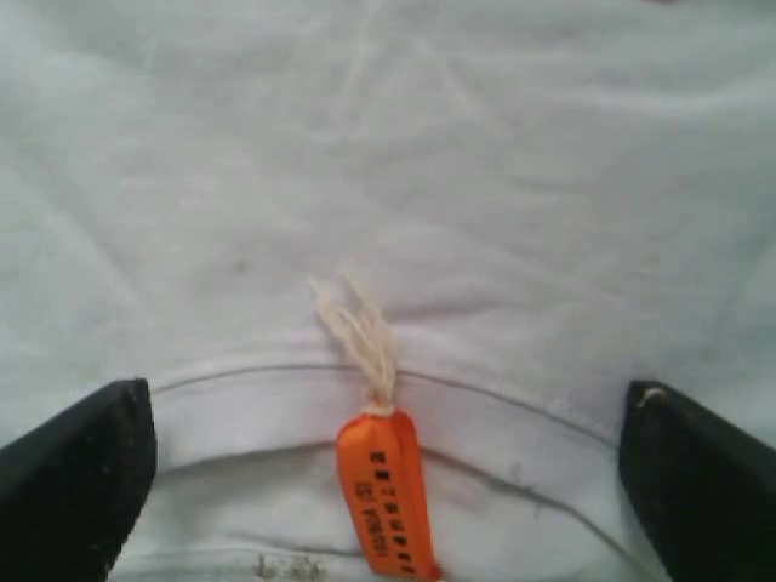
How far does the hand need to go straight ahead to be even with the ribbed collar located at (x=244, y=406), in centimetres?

That'd be 1.6 centimetres.

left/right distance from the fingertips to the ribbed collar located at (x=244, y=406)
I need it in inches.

1.3 inches left, roughly.

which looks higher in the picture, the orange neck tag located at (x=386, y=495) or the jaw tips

In the picture, the jaw tips appear higher than the orange neck tag located at (x=386, y=495).

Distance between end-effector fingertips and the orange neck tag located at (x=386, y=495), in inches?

0.6 inches from the fingertips.

